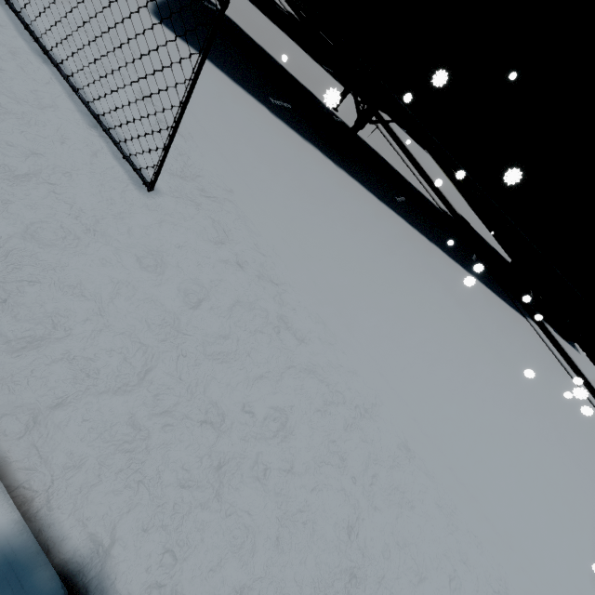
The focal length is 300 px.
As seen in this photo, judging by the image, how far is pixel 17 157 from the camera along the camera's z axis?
77.2 inches

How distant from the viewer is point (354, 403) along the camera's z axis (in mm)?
2746

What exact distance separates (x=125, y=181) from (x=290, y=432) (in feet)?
7.68

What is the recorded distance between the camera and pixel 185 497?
1606 mm

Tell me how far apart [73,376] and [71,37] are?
10.8ft

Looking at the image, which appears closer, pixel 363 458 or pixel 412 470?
pixel 363 458

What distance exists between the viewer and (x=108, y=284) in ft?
6.23

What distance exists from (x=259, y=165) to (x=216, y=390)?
3147mm

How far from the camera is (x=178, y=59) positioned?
13.5 feet

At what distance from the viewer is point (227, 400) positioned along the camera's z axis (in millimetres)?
2004

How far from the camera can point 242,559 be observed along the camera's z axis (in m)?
1.61

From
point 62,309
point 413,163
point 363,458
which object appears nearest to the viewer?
point 62,309

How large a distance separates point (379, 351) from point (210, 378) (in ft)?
7.36

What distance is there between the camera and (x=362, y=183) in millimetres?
6203

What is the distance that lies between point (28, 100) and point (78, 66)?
784mm

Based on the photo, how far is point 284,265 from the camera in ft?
10.8

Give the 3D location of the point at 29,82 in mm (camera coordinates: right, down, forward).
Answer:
(-2069, -1660, 2295)

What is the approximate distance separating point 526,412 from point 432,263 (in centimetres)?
330

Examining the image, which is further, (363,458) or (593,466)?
(593,466)

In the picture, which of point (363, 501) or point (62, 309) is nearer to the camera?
point (62, 309)

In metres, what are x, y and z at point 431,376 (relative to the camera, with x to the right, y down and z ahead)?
(1.83, 1.08, 4.06)

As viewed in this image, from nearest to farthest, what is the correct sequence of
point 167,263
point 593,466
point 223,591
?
point 223,591, point 167,263, point 593,466

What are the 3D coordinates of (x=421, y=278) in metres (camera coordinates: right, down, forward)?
(2.35, -0.36, 5.62)
